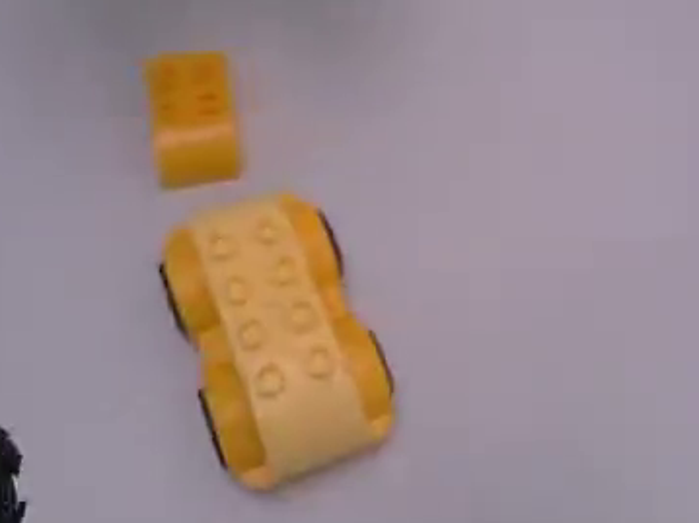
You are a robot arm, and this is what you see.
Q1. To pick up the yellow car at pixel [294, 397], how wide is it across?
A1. The yellow car at pixel [294, 397] has a width of 51 mm.

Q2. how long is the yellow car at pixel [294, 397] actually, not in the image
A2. The longest visible dimension of the yellow car at pixel [294, 397] is 89 mm.

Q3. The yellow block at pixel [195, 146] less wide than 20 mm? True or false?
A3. False

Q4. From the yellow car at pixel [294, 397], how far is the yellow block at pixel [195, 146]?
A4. Going straight from the yellow car at pixel [294, 397] to the yellow block at pixel [195, 146] covers 112 mm.

